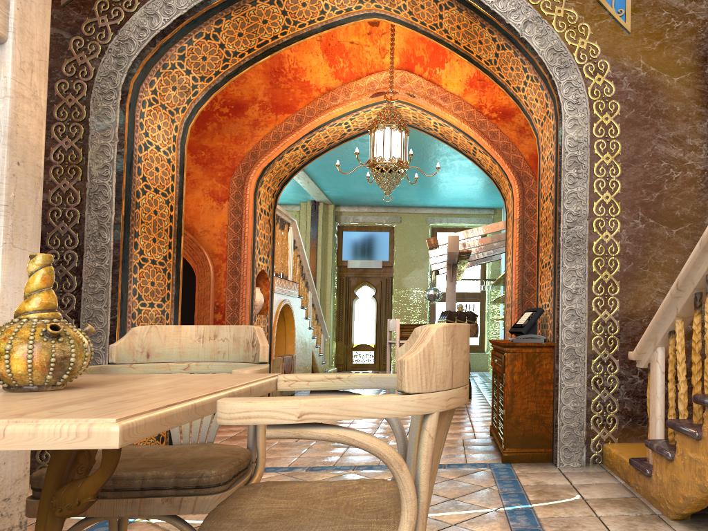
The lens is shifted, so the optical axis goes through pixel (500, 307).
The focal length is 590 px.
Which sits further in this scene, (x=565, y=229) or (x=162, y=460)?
(x=565, y=229)

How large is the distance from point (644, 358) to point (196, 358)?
2.86 m

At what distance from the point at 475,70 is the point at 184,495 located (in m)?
7.28

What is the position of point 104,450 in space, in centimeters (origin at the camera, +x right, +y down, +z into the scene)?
(-86, 32, 130)

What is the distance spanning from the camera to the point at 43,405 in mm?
1168

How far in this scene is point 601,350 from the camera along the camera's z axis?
508cm

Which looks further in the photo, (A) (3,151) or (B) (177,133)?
(B) (177,133)

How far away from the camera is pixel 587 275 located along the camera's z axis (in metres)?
5.00

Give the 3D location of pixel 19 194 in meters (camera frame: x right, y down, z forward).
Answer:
(-2.26, -0.53, 2.78)

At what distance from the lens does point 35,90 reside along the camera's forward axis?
9.44 ft

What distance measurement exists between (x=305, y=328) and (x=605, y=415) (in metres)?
7.72

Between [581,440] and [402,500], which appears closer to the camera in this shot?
[402,500]

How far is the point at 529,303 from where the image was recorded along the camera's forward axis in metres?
8.25

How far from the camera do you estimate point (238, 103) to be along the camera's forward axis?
26.2 feet

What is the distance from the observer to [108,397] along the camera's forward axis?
130 cm

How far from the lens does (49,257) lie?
4.80 ft

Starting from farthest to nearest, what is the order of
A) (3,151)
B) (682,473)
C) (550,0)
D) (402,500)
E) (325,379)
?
1. (550,0)
2. (682,473)
3. (3,151)
4. (325,379)
5. (402,500)

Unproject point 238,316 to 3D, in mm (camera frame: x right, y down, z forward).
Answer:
(-3454, 115, 7894)

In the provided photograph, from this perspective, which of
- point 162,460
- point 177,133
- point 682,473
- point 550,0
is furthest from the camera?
point 177,133

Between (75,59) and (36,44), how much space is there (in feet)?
7.66

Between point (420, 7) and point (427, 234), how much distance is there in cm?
1041

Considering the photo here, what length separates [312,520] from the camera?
151 centimetres

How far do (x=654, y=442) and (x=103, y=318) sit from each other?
168 inches
